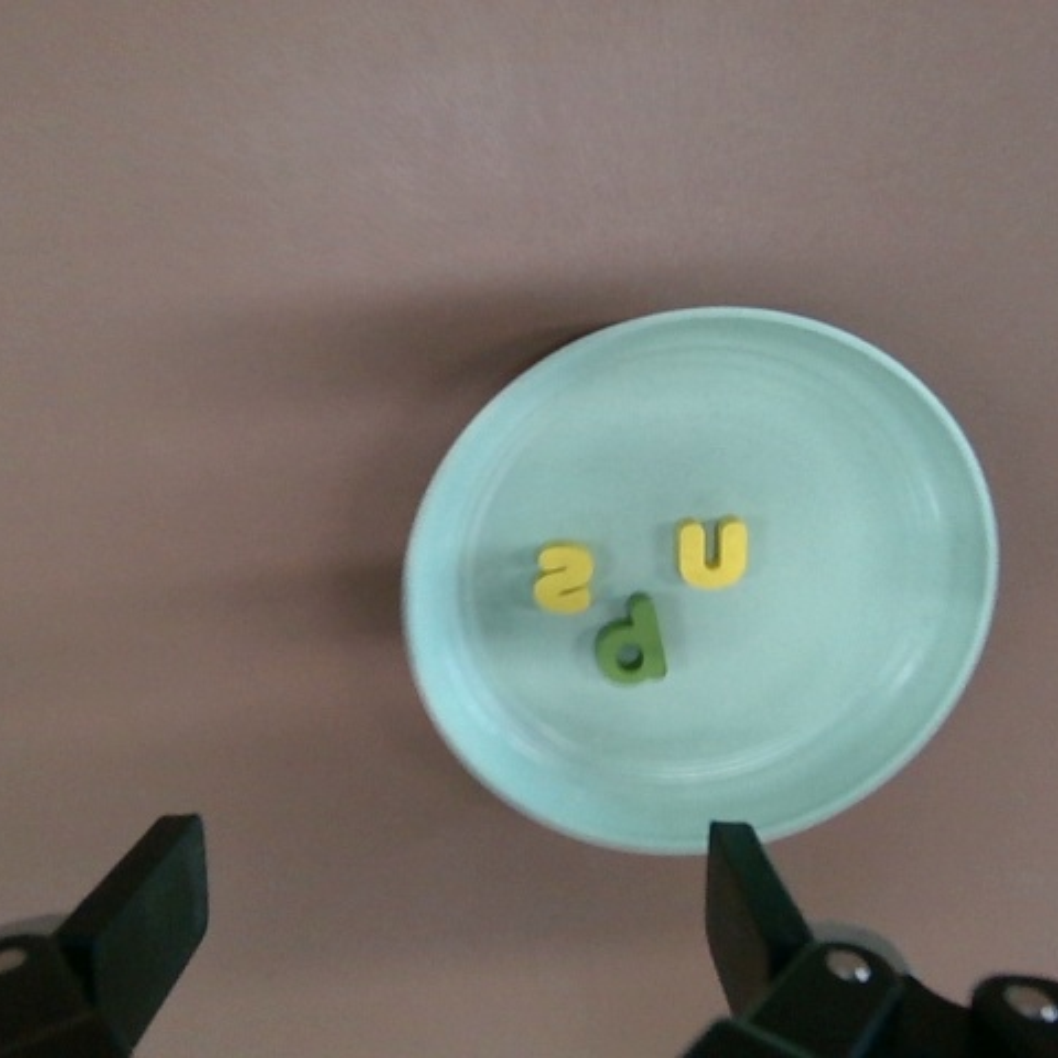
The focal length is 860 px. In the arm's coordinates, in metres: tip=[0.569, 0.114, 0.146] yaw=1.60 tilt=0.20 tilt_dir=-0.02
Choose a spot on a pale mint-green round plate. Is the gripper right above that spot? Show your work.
Pale mint-green round plate: pixel (816, 671)
Spot straight below the gripper: (489, 578)
Error right in the image ≈ 0.120 m
Error up in the image ≈ -0.040 m
Image right, in the arm's axes = (cos(yaw), sin(yaw)) = (cos(1.60), sin(1.60)) = (-0.029, 1.000)
Image up, in the arm's axes = (-sin(yaw), cos(yaw)) = (-1.000, -0.029)
Move = error right × image right + error up × image up = 0.120 × (-0.029, 1.000) + (-0.040) × (-1.000, -0.029) = (0.037, 0.121) m
New position = tip + move = (0.569, 0.114) + (0.037, 0.121) = (0.606, 0.235) m
Length of the move = √(0.037² + 0.121²) = 0.127 m
Lined up (within 0.02 m)? 0.127 ≥ 0.02, so no
